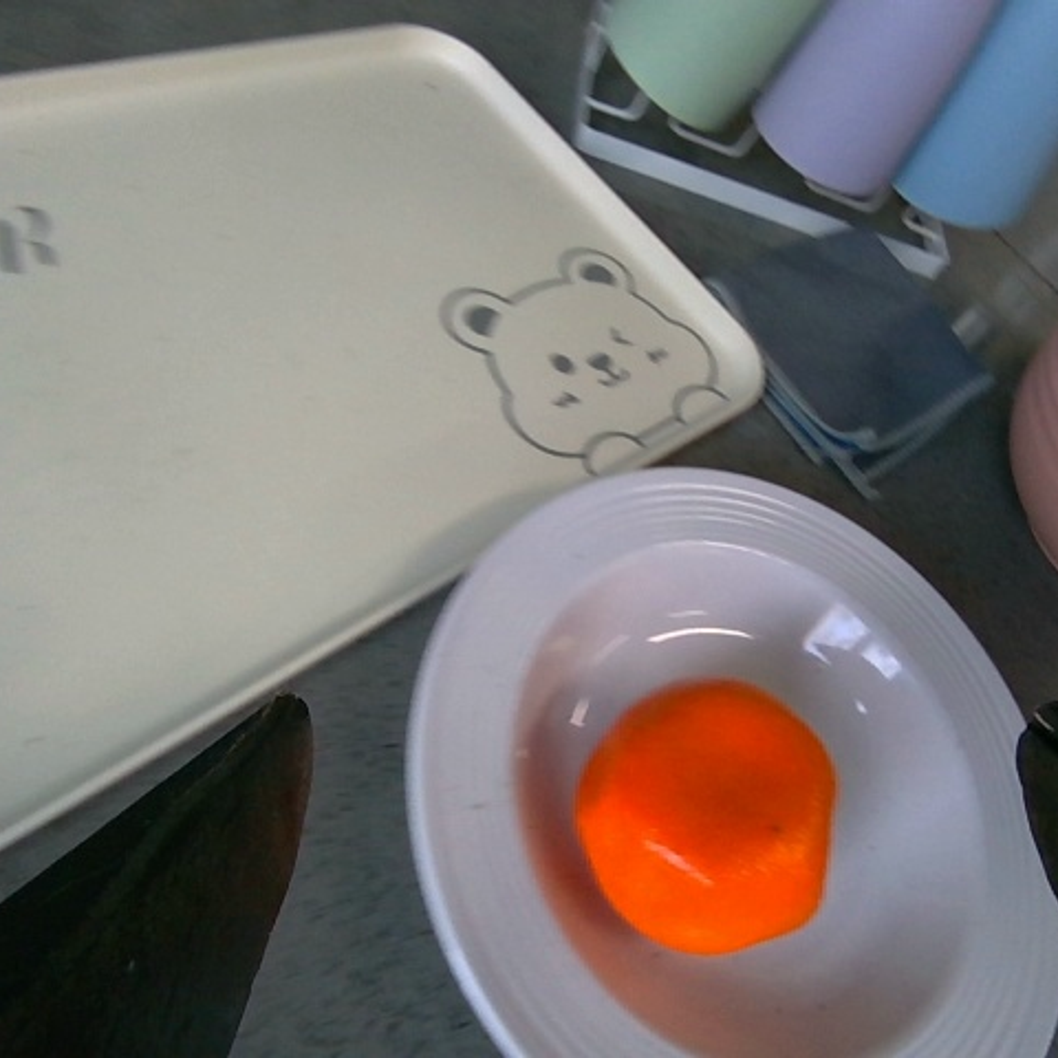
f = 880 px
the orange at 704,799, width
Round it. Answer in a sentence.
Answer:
The true width of the orange at 704,799 is 7 cm.
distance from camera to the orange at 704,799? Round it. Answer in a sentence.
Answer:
The orange at 704,799 lies at roughly 23 cm from the camera.
